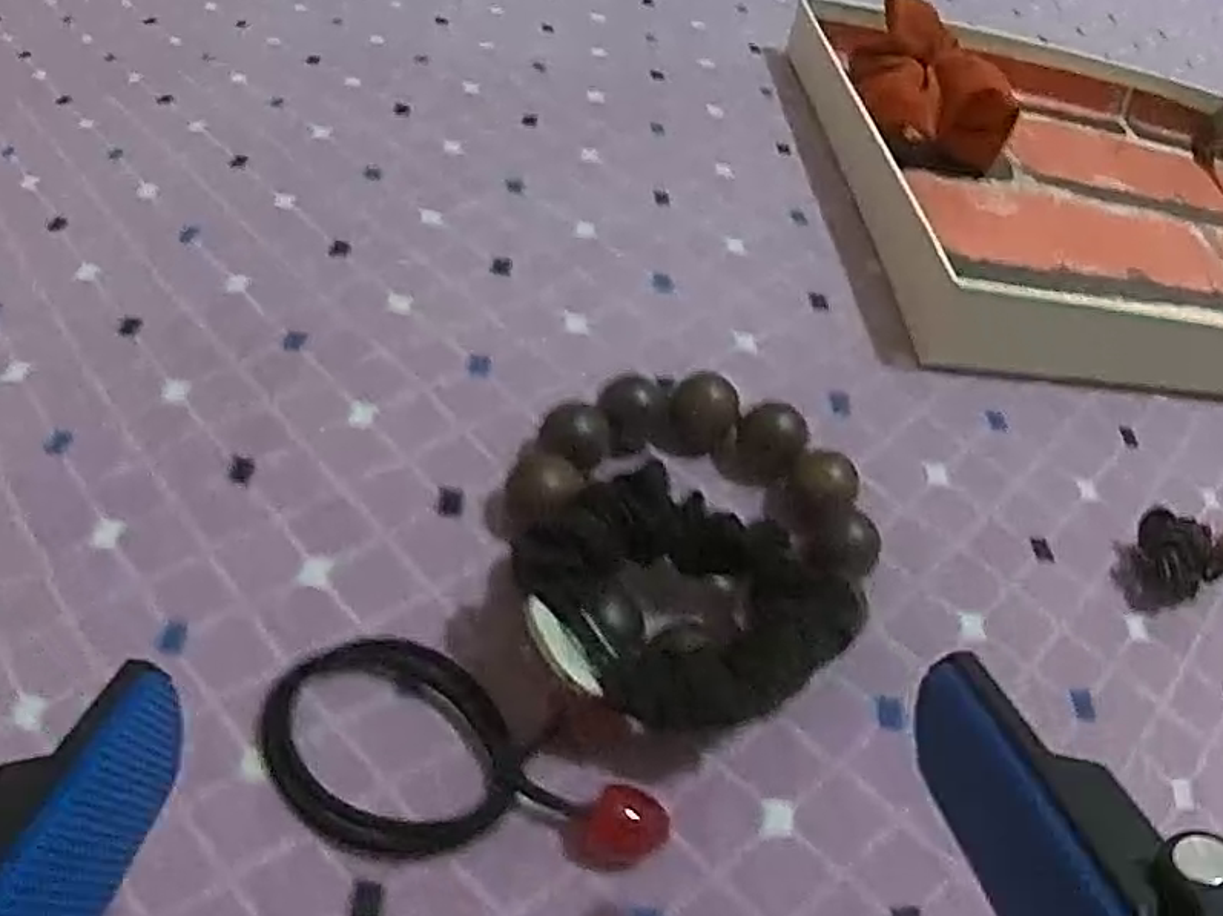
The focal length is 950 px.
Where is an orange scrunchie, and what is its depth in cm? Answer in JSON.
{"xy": [936, 100], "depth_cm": 36.4}
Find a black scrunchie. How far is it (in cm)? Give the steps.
Pixel: (620, 522)
Edge pixels: (599, 479), (781, 703)
Apparent size = sqrt((781 - 599)**2 + (703 - 479)**2) = 289 px
Real size ~ 6.2 cm
Distance = focal length * real size / apparent size = 950 * 6.2 / 289 = 20.4 cm
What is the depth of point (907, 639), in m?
0.212
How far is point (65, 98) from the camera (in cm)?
38.3
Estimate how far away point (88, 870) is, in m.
0.081
